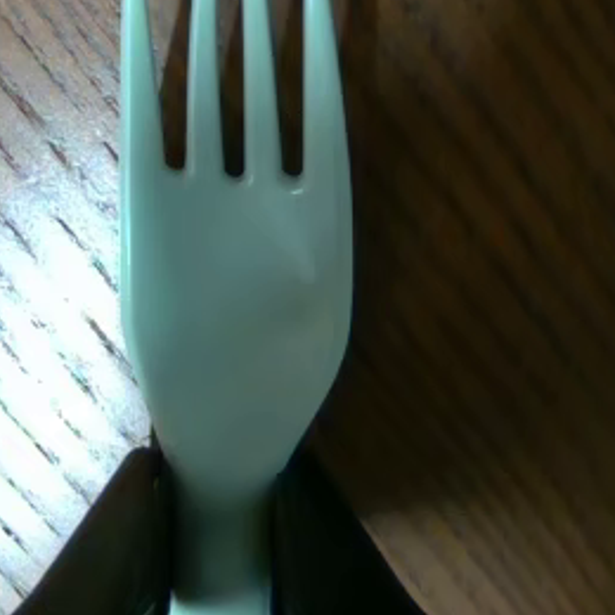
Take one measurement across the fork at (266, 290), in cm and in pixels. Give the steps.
Real size ~ 2.4 cm
Edges: (121, 290), (351, 290)
Size in pixels = 351 - 121 = 230 px
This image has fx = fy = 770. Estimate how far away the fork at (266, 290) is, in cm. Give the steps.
Distance = focal length * real size / size in pixels = 770 * 2.4 / 230 = 8.0 cm
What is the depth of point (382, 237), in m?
0.082
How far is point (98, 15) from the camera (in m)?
0.079
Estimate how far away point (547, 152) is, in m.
0.078
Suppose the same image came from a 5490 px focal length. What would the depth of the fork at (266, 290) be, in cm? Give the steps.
Distance = focal length * real size / size in pixels = 5490 * 2.4 / 230 = 57.3 cm
